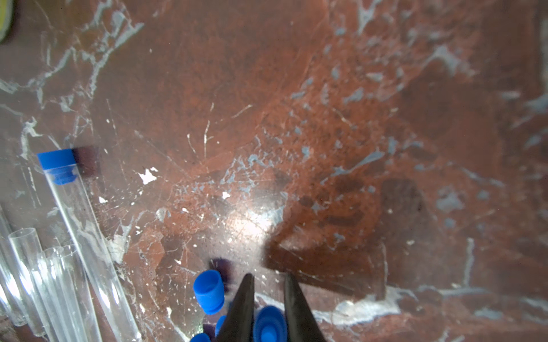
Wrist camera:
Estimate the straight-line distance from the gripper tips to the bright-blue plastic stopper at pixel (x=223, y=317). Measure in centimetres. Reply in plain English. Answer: Around 3.2cm, I'd say.
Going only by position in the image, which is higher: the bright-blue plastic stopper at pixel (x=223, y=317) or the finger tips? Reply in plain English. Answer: The finger tips are higher in the image.
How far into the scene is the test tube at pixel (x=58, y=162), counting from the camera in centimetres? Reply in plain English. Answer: Maybe 12.1cm.
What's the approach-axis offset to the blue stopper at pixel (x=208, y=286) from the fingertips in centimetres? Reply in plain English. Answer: Still 0.6cm.
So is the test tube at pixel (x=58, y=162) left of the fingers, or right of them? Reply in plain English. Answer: Confirmed: left.
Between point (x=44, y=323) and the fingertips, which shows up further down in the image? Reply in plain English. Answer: In the image, point (x=44, y=323) appears further down.
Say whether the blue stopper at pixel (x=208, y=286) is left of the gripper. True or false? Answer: True
